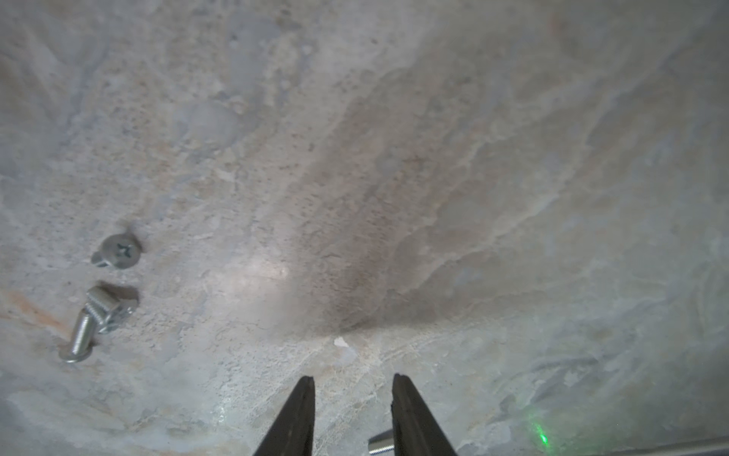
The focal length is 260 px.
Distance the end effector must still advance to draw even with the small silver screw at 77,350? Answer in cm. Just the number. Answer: 1.4
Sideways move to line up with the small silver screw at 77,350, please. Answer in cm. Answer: left by 11.8
